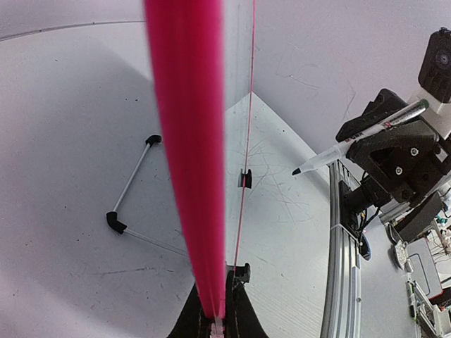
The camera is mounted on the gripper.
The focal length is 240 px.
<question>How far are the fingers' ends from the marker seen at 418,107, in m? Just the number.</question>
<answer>0.189</answer>
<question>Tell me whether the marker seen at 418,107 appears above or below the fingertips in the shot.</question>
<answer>above</answer>
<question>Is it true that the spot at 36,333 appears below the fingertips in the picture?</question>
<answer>yes</answer>
